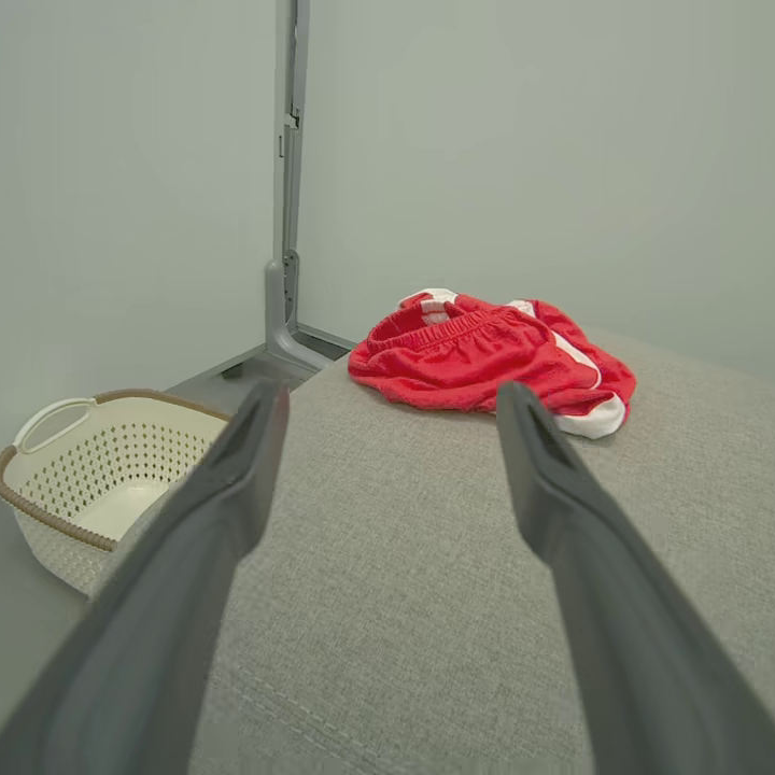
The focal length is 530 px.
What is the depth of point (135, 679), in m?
0.057
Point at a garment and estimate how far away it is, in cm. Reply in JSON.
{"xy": [459, 342], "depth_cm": 40.6}
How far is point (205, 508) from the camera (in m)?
0.076
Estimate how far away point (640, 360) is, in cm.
49.3
